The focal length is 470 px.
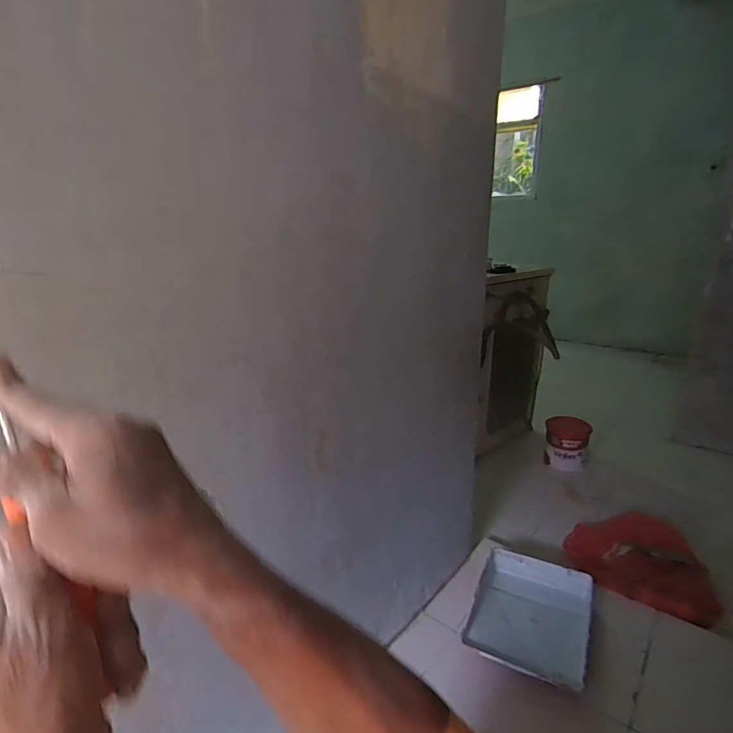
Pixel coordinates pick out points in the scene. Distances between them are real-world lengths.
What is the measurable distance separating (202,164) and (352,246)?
0.981 ft

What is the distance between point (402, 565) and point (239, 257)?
868 mm

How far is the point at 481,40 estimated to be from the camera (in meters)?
1.048

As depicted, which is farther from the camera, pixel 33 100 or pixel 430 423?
pixel 430 423

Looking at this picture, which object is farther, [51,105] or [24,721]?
[51,105]

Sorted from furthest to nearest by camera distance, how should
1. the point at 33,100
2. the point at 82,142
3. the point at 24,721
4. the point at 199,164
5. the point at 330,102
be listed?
the point at 330,102, the point at 199,164, the point at 82,142, the point at 33,100, the point at 24,721

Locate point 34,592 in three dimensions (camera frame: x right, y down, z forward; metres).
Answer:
(-0.163, 0.111, 0.231)

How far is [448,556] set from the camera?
1.352m

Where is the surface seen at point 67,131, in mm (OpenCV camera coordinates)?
(-285, -223, 448)

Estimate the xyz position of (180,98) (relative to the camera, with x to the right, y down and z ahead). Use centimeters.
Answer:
(-20.9, -30.1, 52.8)

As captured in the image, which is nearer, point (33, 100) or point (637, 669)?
point (33, 100)

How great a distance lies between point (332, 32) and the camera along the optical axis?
0.693 m

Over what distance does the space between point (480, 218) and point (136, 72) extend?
0.857 meters

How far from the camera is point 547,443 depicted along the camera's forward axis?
221.8 cm

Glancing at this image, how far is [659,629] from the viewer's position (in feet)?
4.393

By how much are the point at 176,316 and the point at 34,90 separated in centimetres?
25.5

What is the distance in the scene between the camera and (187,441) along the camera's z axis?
2.040 ft

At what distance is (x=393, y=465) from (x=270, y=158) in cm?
69.1

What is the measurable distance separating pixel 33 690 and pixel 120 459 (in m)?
0.103

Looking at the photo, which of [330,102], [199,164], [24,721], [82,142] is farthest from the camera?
[330,102]

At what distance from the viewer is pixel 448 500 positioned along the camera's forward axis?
1.293 meters

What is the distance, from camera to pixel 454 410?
1.243 metres

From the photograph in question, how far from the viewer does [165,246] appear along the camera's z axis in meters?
0.557
